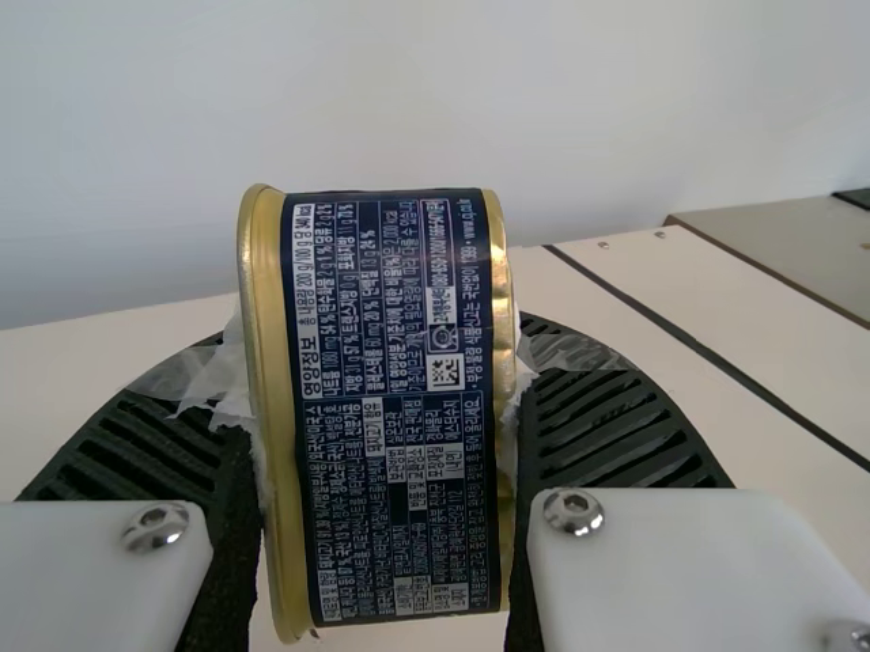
<question>Looking at this picture, how long is the can at (394,408)? In inches, please. Roughly is fine. Format: JSON</question>
<answer>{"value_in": 3}</answer>
<question>what is distance of the can at (394,408) to the camera
In inches, please. Roughly is fine. Format: JSON</question>
<answer>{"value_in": 4}</answer>
<question>Judging by the image, how wide do you think the can at (394,408) is? In inches, please. Roughly is fine. Format: JSON</question>
<answer>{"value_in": 2}</answer>
